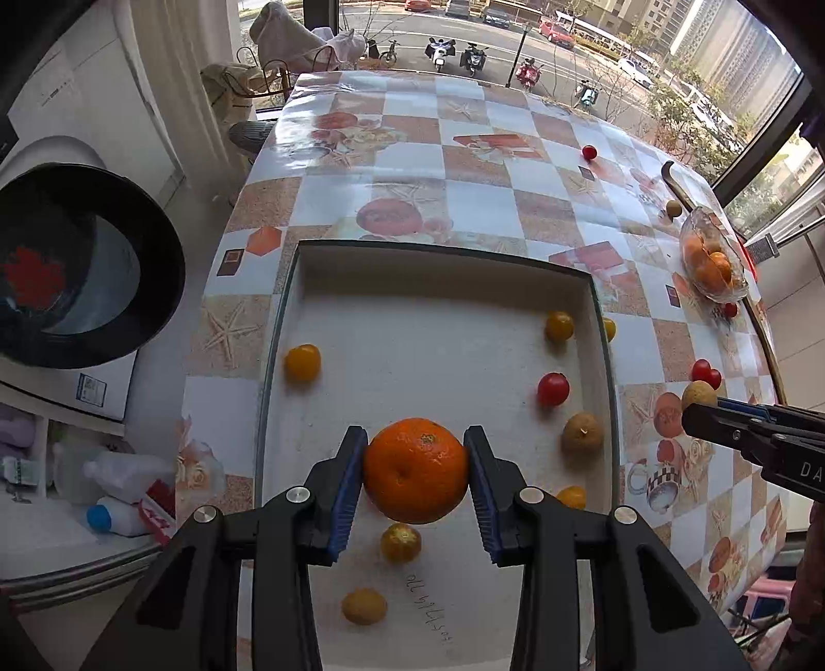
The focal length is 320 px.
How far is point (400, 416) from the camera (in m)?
0.189
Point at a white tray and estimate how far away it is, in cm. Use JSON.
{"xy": [444, 253], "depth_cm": 19.9}
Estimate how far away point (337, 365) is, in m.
0.195
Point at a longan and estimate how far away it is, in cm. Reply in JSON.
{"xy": [581, 434], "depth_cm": 17.3}
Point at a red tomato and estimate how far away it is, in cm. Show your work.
Location: (553, 388)
Edge pixels: (550, 409), (556, 372)
Size in pixels = √((556 − 550)² + (409 − 372)²) = 37 px
Actual size ≈ 2.3 cm
Distance = focal length × actual size ÷ size in pixels = 320 × 2.3 ÷ 37 = 19.9 cm
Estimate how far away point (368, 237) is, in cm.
23.2
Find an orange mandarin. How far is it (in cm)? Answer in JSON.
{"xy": [415, 470], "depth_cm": 9.2}
